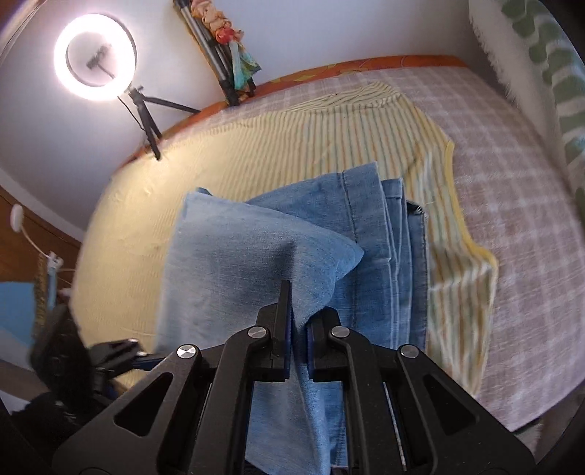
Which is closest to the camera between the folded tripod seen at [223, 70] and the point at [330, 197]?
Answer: The point at [330, 197].
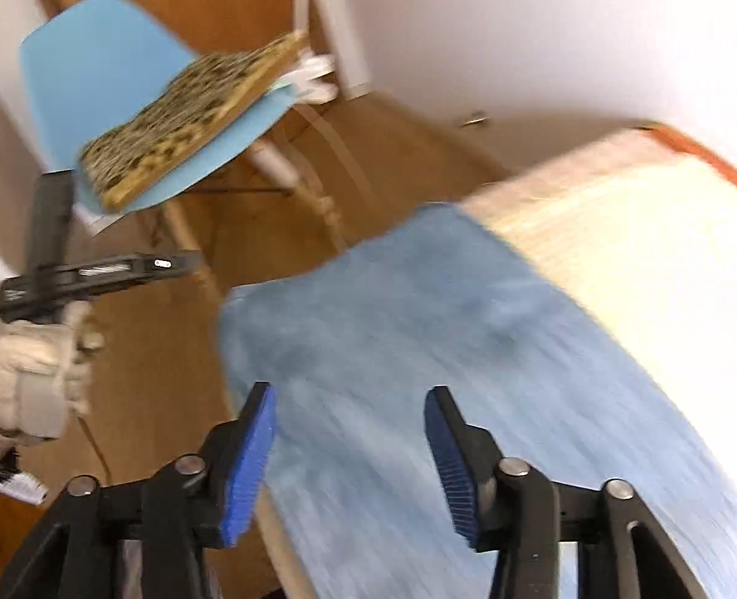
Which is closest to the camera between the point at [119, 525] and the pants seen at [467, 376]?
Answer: The point at [119, 525].
